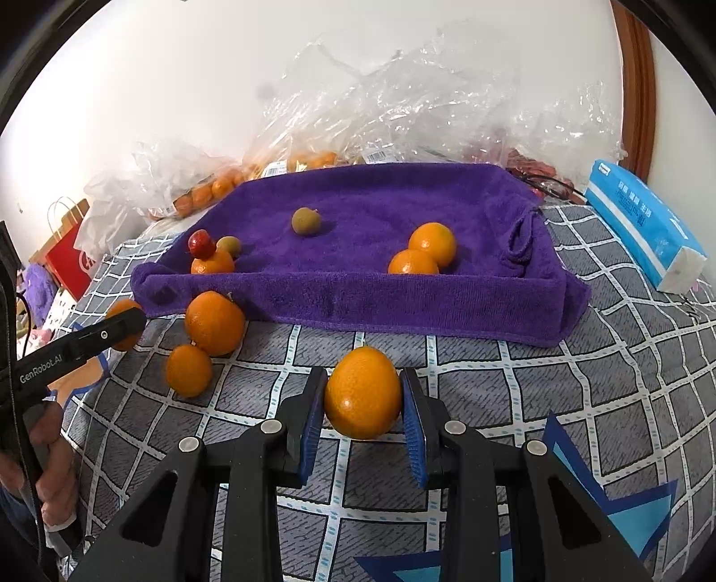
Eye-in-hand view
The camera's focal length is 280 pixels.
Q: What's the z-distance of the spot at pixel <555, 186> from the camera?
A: about 25.7 centimeters
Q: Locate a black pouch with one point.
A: black pouch not visible
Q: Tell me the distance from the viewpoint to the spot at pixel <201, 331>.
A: about 14.6 centimeters
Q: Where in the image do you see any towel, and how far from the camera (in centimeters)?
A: <403, 206>, 26.6 centimeters
